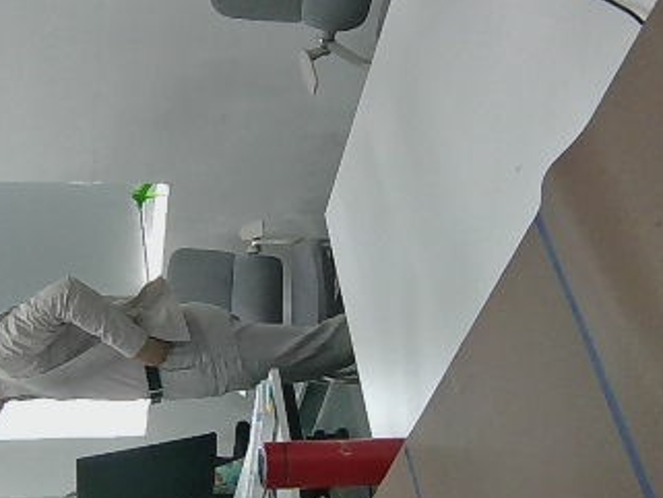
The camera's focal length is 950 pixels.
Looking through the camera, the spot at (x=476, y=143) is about 118.2 cm away.
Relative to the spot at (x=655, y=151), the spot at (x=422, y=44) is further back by 69.5 cm.
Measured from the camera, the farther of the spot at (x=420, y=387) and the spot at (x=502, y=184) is the spot at (x=420, y=387).
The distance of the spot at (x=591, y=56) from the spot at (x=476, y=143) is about 26.5 cm.
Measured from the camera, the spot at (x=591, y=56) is 93.2 cm away.
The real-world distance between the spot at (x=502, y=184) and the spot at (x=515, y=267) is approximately 28.1 cm.
